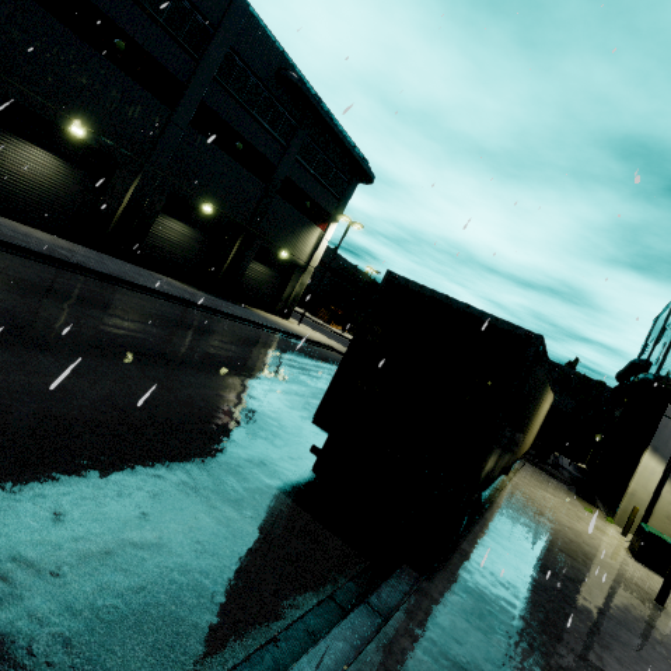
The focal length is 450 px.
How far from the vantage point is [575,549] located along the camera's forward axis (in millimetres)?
11487

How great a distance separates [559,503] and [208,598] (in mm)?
15846

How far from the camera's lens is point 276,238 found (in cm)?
3257

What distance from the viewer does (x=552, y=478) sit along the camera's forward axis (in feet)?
73.3

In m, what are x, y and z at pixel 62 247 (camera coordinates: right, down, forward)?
(-10.99, -3.70, 19.07)

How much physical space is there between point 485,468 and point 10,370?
296 inches

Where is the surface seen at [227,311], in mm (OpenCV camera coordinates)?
(-5595, -1387, 24312)

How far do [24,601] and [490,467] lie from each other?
6520mm

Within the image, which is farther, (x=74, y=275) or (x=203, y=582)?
(x=74, y=275)

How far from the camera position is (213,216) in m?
27.4

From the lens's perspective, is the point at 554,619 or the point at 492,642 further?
the point at 554,619

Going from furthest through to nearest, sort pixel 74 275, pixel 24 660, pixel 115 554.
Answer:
pixel 74 275 > pixel 115 554 > pixel 24 660

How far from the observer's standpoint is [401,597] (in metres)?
5.66

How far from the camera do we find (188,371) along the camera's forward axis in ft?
38.2

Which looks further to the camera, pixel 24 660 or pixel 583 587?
pixel 583 587

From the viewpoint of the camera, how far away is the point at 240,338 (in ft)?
65.7

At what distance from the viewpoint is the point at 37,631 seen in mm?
3649

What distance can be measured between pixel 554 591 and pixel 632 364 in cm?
2781

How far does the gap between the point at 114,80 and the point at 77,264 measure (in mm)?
9229

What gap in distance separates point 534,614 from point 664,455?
14.8 m

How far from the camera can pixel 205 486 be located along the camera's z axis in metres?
6.69

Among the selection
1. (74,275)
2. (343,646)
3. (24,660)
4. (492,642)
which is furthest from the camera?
(74,275)

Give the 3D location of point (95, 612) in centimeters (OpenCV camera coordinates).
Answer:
(-192, 223, 400)
